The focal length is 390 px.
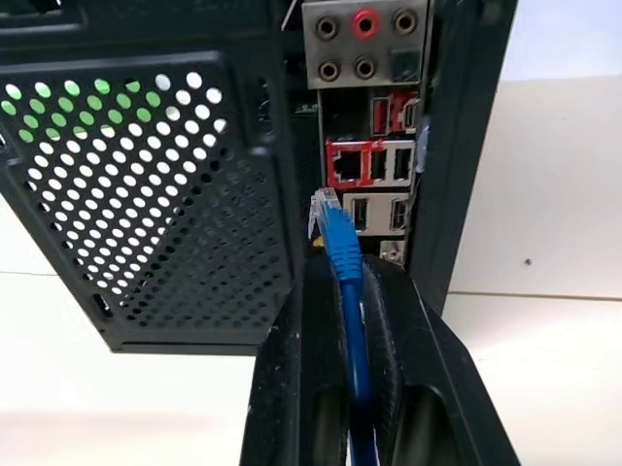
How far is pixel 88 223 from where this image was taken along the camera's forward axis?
0.17 m

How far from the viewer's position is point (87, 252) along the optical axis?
0.18 m

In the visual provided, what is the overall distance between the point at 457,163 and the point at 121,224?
0.14 meters

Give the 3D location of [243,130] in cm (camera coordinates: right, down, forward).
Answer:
(-2.3, -3.7, 13.8)

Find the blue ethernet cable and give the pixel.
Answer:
[342, 248]

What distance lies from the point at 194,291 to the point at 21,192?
8.6 centimetres

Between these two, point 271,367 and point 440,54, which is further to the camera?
point 440,54

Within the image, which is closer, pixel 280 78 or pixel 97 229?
pixel 280 78

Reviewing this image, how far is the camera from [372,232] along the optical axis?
0.16 metres

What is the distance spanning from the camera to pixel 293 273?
180 mm

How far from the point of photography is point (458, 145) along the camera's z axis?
0.451 ft

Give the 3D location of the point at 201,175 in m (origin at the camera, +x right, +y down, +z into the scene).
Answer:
(-0.041, -0.023, 0.150)

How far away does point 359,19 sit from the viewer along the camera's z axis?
0.378ft

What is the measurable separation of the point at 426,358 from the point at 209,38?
11.1 centimetres

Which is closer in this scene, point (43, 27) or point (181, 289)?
point (43, 27)

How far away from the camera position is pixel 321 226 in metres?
0.12

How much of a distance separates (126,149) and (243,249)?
6.3 cm

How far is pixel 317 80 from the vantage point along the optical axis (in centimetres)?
12.6
